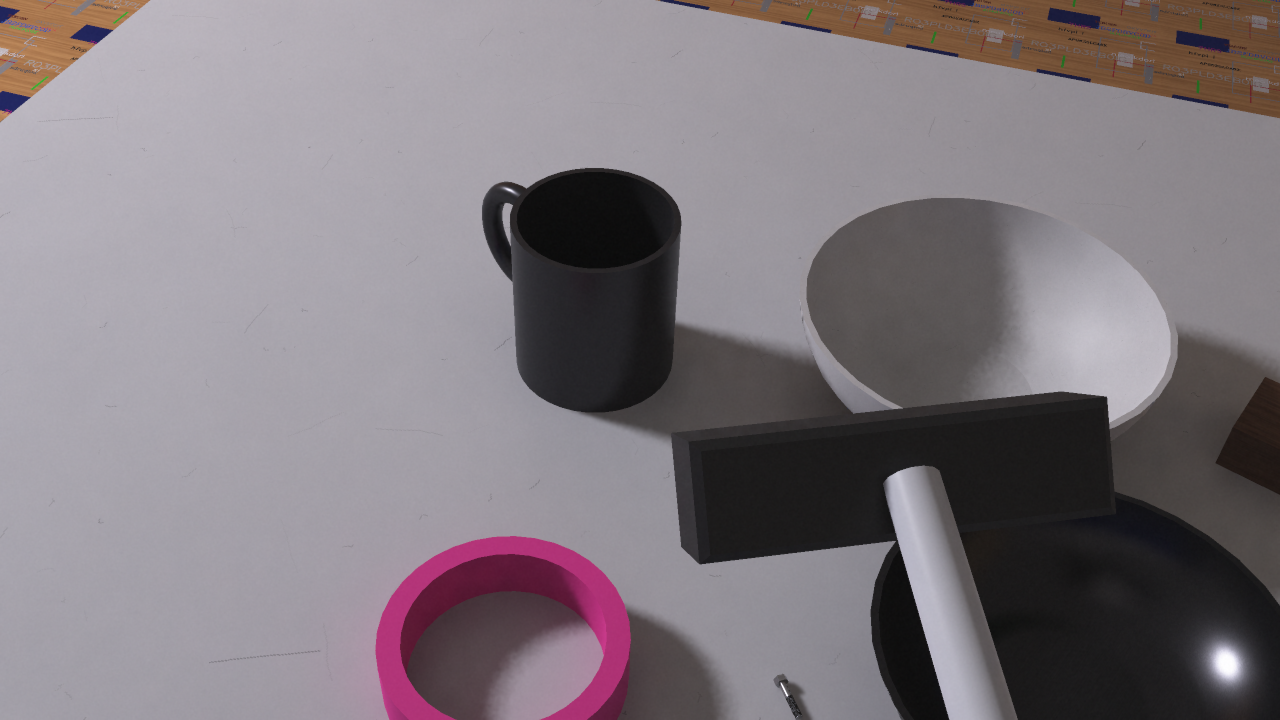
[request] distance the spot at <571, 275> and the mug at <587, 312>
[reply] 2.1 centimeters
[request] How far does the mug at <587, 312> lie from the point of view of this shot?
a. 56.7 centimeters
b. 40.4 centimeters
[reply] a
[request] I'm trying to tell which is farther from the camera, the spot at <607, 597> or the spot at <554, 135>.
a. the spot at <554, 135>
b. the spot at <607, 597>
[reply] a
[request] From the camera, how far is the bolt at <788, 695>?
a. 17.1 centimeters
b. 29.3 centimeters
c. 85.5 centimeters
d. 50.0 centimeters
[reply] d
